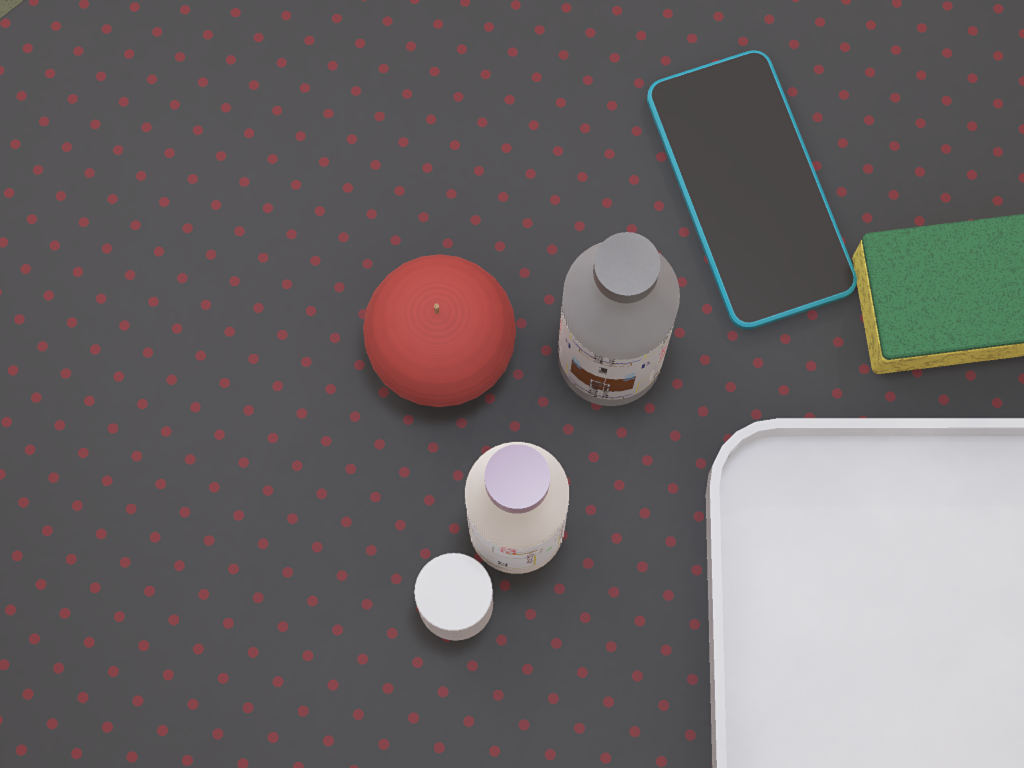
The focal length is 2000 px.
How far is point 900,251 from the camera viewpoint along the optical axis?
1.040 metres

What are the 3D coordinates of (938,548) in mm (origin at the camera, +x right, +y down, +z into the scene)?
(221, 85, 1036)

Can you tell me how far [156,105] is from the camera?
1.098m

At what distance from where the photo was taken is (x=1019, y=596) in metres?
1.030

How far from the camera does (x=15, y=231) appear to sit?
1081mm

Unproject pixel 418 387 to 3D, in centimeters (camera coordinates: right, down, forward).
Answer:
(-4.7, 0.2, 100.6)

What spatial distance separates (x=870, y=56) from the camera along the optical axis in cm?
110.5

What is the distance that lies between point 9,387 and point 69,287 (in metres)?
0.062

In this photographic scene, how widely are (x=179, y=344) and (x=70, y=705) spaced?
0.196 m

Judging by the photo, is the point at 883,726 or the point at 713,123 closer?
the point at 883,726

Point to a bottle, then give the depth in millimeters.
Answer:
(616, 319), 930 millimeters

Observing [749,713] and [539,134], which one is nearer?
[749,713]

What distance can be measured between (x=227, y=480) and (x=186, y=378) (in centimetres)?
6.0

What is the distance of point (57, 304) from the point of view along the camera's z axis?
107.1 centimetres

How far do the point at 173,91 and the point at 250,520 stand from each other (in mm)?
244

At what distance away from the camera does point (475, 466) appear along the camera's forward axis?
3.122 ft

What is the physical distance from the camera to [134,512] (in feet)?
3.425
